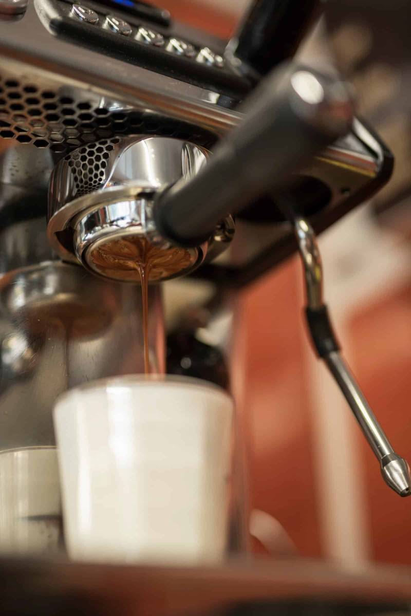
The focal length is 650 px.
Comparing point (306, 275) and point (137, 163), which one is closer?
point (137, 163)

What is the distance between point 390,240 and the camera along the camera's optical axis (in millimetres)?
1169

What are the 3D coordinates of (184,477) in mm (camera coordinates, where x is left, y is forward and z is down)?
(8, 236, 61)

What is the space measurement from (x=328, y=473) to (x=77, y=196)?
91 cm

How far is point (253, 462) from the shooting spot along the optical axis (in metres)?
1.05

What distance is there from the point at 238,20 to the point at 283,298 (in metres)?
0.52

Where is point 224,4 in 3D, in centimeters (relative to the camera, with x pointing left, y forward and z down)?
(-3, 120, -56)

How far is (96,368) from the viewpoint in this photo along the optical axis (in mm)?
364

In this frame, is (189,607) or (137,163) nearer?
(189,607)

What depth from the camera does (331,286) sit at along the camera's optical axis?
1.28 meters

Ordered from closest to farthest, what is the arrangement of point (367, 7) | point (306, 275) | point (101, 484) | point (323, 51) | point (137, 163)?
point (101, 484), point (137, 163), point (306, 275), point (367, 7), point (323, 51)

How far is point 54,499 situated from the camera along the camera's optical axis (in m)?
0.31

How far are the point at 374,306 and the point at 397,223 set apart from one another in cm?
15

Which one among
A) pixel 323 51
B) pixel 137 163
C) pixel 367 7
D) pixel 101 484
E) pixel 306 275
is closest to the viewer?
pixel 101 484

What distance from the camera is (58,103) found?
12.5 inches

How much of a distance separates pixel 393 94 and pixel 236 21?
13.0 inches

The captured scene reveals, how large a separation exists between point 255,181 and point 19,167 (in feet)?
0.64

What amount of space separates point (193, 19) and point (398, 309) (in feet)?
2.01

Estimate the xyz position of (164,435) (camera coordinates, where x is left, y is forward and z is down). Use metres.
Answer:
(0.01, 0.24, 0.05)

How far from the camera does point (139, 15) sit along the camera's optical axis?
41cm

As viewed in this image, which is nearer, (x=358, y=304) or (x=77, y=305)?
(x=77, y=305)

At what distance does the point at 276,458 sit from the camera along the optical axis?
110cm

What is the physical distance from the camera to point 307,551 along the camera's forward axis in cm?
102
